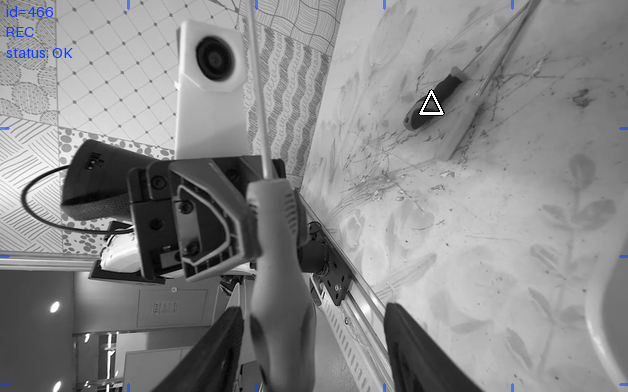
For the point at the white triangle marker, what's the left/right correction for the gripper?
0.143 metres to the right
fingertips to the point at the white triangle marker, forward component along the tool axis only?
0.220 metres
